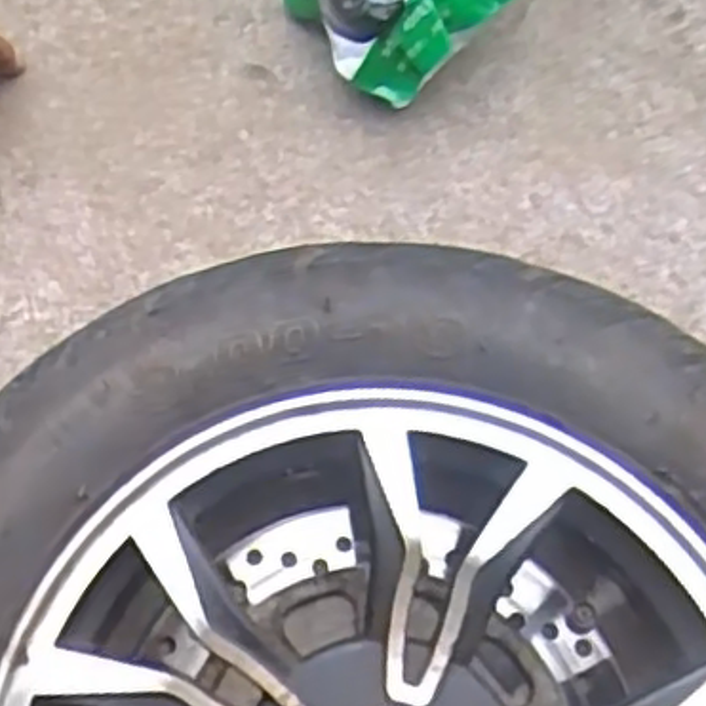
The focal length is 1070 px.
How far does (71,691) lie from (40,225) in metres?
0.243

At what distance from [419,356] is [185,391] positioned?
0.283 feet

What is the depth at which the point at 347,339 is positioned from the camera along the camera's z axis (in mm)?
394

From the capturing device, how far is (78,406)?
38.8cm

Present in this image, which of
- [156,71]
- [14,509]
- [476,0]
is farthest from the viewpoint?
[156,71]

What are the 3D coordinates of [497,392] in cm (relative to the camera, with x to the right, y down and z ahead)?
(5.2, 1.4, 39.0)

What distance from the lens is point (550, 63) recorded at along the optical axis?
1.812 ft

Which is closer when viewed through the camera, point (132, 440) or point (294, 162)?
point (132, 440)

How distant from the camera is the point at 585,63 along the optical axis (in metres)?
0.552

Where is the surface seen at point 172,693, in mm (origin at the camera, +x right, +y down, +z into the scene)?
(-63, 117, 374)

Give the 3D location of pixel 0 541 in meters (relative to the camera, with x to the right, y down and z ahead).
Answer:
(-0.123, 0.066, 0.370)

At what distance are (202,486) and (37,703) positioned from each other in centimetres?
9.2

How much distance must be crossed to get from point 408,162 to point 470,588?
0.232m

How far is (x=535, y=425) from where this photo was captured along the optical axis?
0.387m

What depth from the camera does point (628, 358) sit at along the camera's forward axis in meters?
0.396

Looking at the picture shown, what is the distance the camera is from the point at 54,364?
39.6 centimetres

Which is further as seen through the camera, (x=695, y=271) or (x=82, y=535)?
(x=695, y=271)

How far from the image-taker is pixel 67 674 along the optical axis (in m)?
0.369

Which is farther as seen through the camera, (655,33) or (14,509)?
(655,33)

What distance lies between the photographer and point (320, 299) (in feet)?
1.302

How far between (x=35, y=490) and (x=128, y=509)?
34 mm

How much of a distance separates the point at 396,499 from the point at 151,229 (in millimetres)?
205

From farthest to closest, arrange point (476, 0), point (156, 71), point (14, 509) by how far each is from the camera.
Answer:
point (156, 71) → point (476, 0) → point (14, 509)
